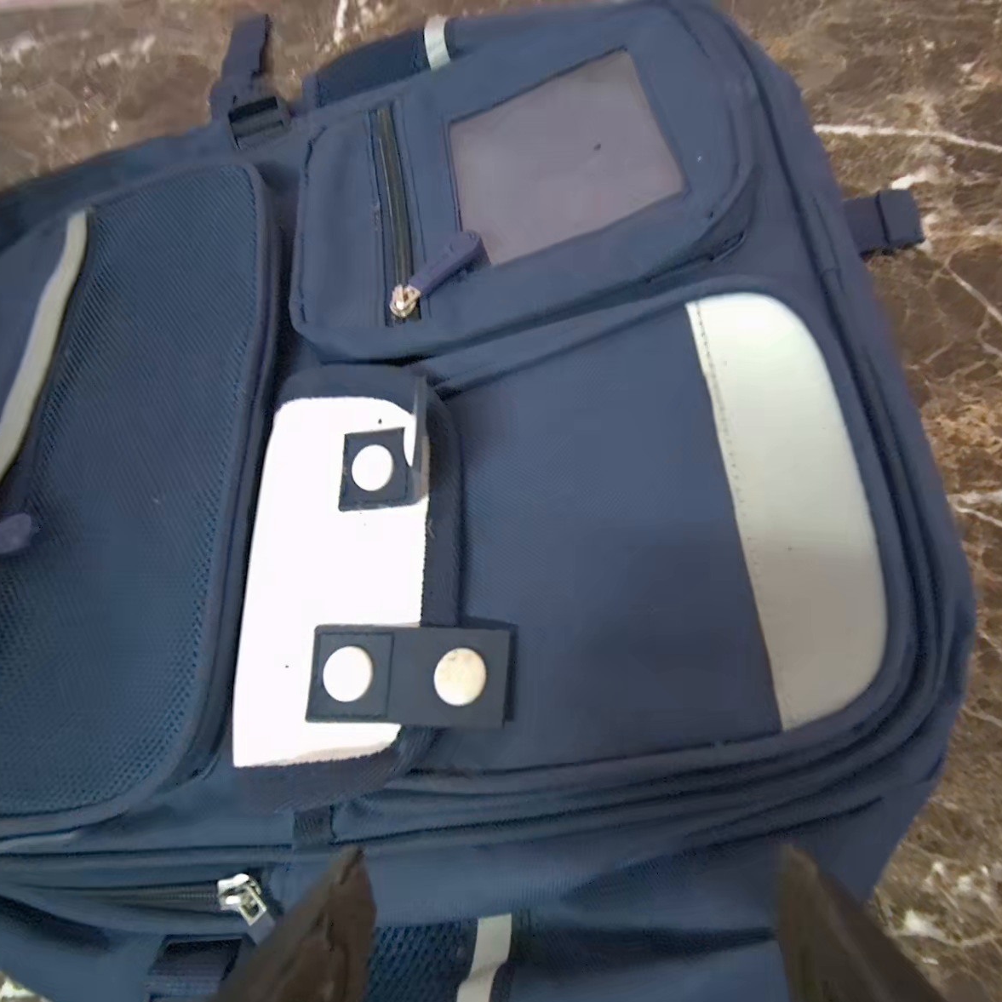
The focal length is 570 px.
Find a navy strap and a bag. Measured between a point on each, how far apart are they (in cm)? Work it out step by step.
Navy strap: pixel (883, 218), depth ≈ 25.4 cm
Bag: pixel (349, 477), depth ≈ 18.1 cm
Gap across the image ≈ 23.7 cm
Depth gap = 25.4 - 18.1 = 7.3 cm
Straight-line distance = √(gap across the image² + depth gap²) = √(23.7² + 7.3²) = 24.8 cm
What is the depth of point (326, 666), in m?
0.162
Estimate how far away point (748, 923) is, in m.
0.138
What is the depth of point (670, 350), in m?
0.172
